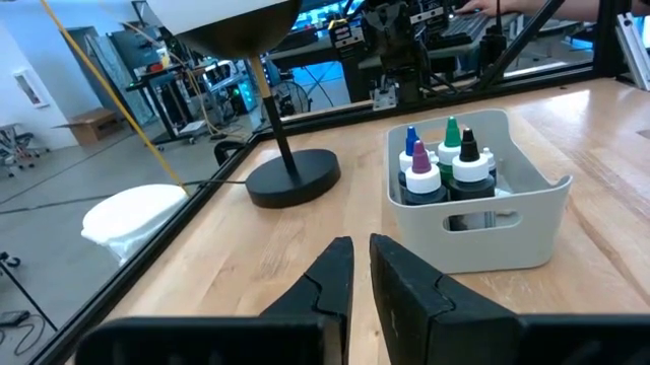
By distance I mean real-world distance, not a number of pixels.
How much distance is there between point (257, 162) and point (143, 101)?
4.615 m

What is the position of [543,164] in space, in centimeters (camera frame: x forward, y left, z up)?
(41.4, -27.5, 2.8)

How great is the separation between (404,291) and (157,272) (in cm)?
42.2

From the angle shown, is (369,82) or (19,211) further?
(19,211)

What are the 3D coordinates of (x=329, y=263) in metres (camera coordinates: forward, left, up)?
(0.082, -0.001, -0.019)

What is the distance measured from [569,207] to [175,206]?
1205 millimetres

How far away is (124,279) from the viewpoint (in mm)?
400

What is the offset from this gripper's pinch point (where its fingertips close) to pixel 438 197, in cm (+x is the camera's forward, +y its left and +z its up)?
(16.5, -8.2, 1.0)

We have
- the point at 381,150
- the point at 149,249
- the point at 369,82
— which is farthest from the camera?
the point at 369,82

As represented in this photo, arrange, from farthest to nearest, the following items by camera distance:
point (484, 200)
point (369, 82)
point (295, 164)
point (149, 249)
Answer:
point (369, 82)
point (295, 164)
point (149, 249)
point (484, 200)

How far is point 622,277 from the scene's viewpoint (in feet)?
0.822

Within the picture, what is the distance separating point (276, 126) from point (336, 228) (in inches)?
7.39

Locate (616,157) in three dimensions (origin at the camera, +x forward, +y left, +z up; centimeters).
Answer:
(38.8, -34.5, 3.4)

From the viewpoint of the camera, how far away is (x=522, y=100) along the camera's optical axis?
62.3 cm

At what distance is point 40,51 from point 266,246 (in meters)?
6.029

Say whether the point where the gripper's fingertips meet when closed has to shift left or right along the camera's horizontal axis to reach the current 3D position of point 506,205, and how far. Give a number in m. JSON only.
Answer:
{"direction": "right", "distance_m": 0.121}

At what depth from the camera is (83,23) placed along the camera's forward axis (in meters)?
4.138

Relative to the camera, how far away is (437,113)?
2.213ft

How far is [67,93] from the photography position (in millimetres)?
4874

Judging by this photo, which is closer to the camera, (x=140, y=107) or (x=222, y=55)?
(x=222, y=55)

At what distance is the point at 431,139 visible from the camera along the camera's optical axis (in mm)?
561

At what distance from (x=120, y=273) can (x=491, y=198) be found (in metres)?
0.426

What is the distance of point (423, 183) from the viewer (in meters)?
0.276

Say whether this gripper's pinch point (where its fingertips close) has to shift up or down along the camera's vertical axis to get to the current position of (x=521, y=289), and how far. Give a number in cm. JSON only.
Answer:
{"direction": "down", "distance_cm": 6.4}

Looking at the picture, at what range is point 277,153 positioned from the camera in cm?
69.0

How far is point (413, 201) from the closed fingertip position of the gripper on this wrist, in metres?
0.181

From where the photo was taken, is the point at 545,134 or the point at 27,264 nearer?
the point at 545,134
